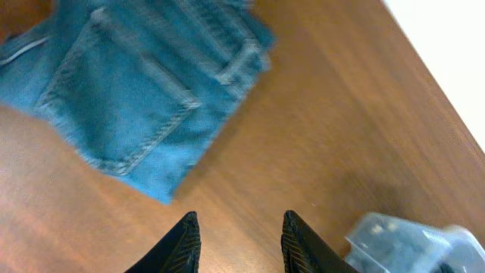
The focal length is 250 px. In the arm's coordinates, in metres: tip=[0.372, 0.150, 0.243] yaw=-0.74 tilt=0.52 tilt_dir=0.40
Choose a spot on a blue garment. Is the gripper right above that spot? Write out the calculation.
Blue garment: at (133, 70)
Going straight down, the gripper lands at: (199, 163)
Error right in the image: about -0.080 m
Error up in the image: about 0.111 m
Image right, in the arm's axes = (cos(yaw), sin(yaw)) = (cos(-0.74), sin(-0.74)) = (0.738, -0.674)
Image up, in the arm's axes = (-sin(yaw), cos(yaw)) = (0.674, 0.738)
Move = error right * image right + error up * image up = -0.080 * (0.738, -0.674) + 0.111 * (0.674, 0.738) = (0.016, 0.136) m
New position = tip + move = (0.372, 0.150) + (0.016, 0.136) = (0.388, 0.286) m
Length of the move = sqrt(0.016^2 + 0.136^2) = 0.137 m
Lined up (within 0.02 m)? 0.137 >= 0.02, so no
